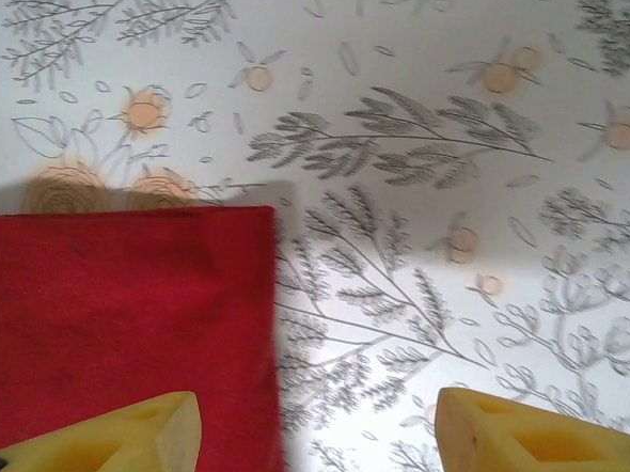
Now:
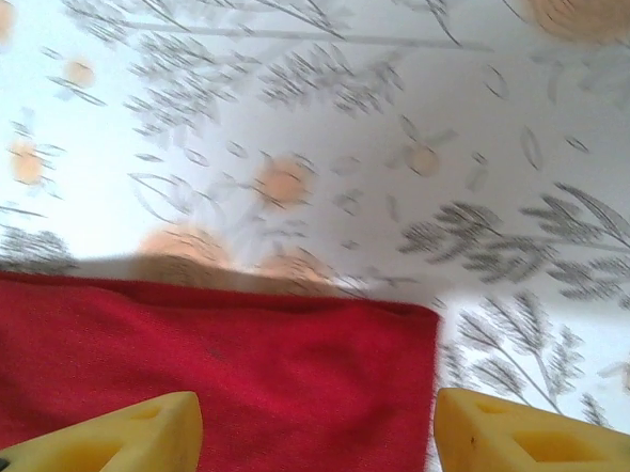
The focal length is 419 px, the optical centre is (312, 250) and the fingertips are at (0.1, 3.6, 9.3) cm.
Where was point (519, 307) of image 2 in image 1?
[353, 198]
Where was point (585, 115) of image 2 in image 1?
[389, 26]
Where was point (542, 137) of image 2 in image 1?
[356, 48]
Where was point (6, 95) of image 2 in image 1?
out of view
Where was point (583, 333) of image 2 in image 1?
[408, 215]
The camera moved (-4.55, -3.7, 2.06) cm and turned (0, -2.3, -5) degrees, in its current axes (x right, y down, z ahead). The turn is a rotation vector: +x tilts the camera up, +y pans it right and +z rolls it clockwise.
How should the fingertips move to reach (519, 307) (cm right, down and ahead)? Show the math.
Match in image 1: (353, 198)
Lens distortion: small
Corrected for the turn = (353, 198) rotated by (0, 2.3, 5) degrees = (374, 202)
Shift in x = 374 - 519 = -145 px
Pixels from centre = 374 - 312 = 62 px
Depth = (focal length * move right - pixels from centre * move ahead) / shift = (419 * (-4.55) - 62 * 2.06) / (-145) = (-1906.45 - 127.72) / (-145) = -2034.17 / (-145) = 14.0 cm
Right of the camera = (x - centre x) * depth / focal length = (519 - 312) * 14.0 / 419 = 6.9 cm
Down from the camera = (y - centre y) * depth / focal length = (307 - 250) * 14.0 / 419 = 1.9 cm
Offset = (right, down, depth) - fingertips = (6.9, 1.9, 14.0) - (0.1, 3.6, 9.3) = (6.8, -1.7, 4.7) cm
Would closing now pinch that exact spot? no
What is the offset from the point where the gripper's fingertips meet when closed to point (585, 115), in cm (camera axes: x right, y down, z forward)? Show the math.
Match in image 1: (389, 26)
Lens distortion: small
Corrected for the turn = (389, 26) rotated by (0, 2.3, 5) degrees = (426, 32)
Shift in x = 426 - 585 = -159 px
Pixels from centre = 426 - 312 = 114 px
Depth = (focal length * move right - pixels from centre * move ahead) / shift = (419 * (-4.55) - 114 * 2.06) / (-159) = (-1906.45 - 234.84) / (-159) = -2141.29 / (-159) = 13.5 cm
Right of the camera = (x - centre x) * depth / focal length = (585 - 312) * 13.5 / 419 = 8.8 cm
Down from the camera = (y - centre y) * depth / focal length = (115 - 250) * 13.5 / 419 = -4.3 cm
Offset = (right, down, depth) - fingertips = (8.8, -4.3, 13.5) - (0.1, 3.6, 9.3) = (8.7, -7.9, 4.2) cm
Would closing now pinch that exact spot? no
